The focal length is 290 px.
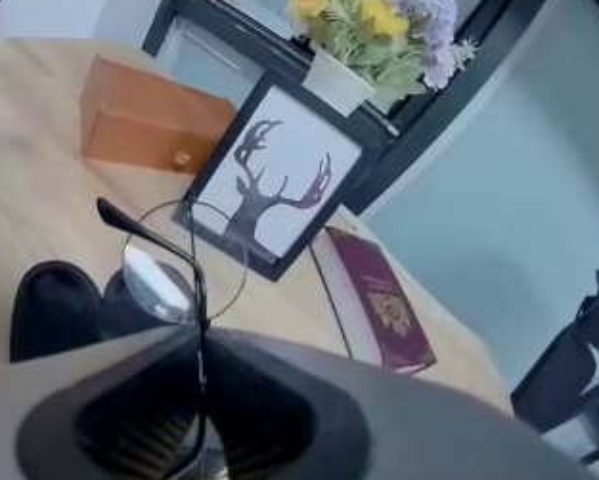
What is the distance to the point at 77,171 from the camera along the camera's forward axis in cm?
24.8

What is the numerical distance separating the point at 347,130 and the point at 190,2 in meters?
0.88

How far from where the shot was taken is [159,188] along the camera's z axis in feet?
1.06

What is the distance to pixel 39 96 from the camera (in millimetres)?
257

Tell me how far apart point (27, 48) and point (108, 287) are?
49.0cm

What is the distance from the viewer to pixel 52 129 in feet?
0.82

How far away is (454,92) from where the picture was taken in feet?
2.39

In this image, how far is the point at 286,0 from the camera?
0.82 meters

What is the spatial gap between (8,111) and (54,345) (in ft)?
1.00

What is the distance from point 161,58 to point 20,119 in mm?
857

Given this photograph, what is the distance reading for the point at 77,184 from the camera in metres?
0.24

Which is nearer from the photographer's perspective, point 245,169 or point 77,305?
point 77,305

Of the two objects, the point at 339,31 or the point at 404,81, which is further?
the point at 404,81

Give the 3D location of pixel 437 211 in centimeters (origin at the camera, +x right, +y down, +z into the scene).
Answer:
(47.9, -8.7, 101.0)

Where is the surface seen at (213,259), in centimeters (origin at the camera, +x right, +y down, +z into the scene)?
(-9.6, 2.4, 31.9)

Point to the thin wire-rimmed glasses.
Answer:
(165, 270)

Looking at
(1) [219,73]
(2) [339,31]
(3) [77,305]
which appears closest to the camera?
(3) [77,305]

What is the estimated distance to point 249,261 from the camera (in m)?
0.35
